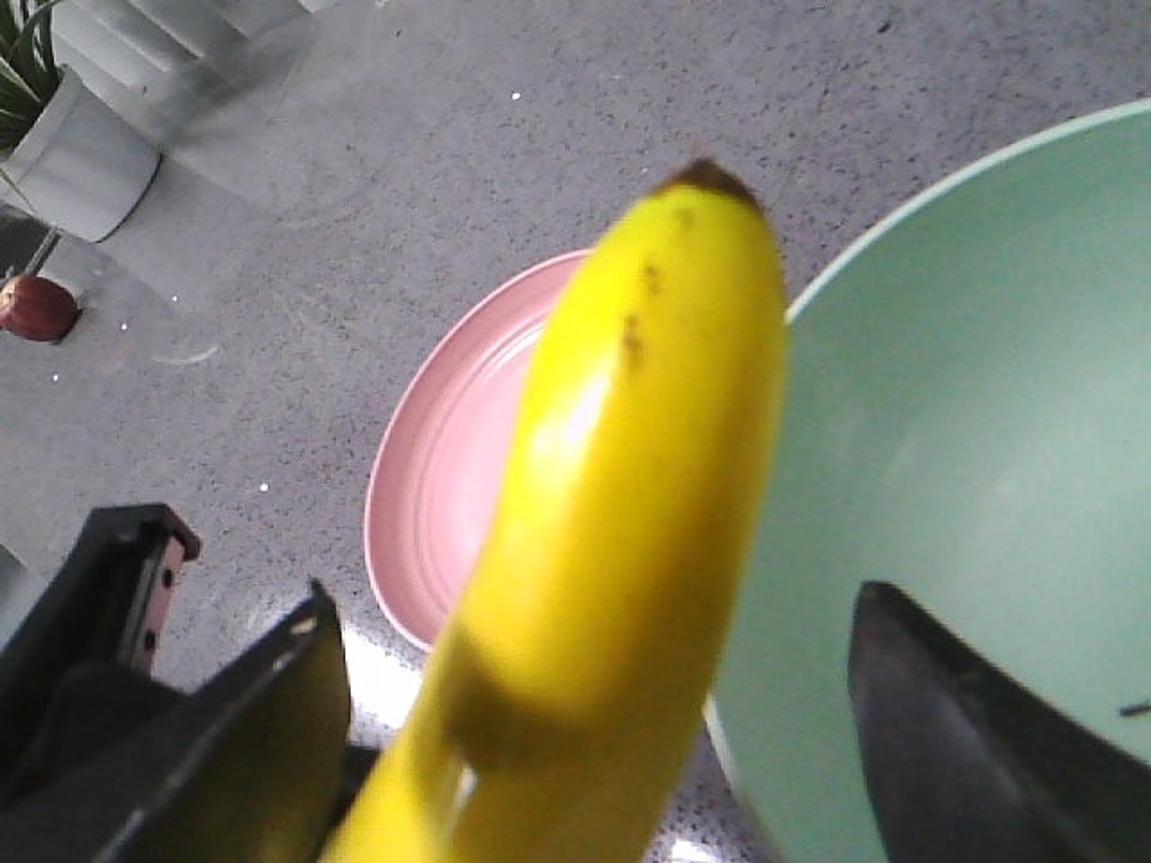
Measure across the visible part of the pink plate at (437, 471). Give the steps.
True size ≈ 17.3 cm
Edges: (387, 615), (507, 282)
Size in the image = √((507 − 387)² + (615 − 282)²) = 354 px
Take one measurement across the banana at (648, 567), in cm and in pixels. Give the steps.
True size ≈ 3.1 cm
Edges: (497, 504), (733, 603)
Size in the image = √((733 − 497)² + (603 − 504)²) = 256 px
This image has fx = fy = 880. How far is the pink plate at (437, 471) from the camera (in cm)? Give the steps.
Depth = focal length × true size / size in the image = 880 × 17.3 / 354 = 43.0 cm
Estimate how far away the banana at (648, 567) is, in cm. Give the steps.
Depth = focal length × true size / size in the image = 880 × 3.1 / 256 = 10.7 cm
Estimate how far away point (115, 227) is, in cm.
107.2
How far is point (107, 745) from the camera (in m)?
0.162
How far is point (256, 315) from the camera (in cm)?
69.2
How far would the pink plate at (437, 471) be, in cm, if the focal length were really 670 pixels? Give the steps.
Depth = focal length × true size / size in the image = 670 × 17.3 / 354 = 32.7 cm
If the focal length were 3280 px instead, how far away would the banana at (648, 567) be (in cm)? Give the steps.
Depth = focal length × true size / size in the image = 3280 × 3.1 / 256 = 39.7 cm
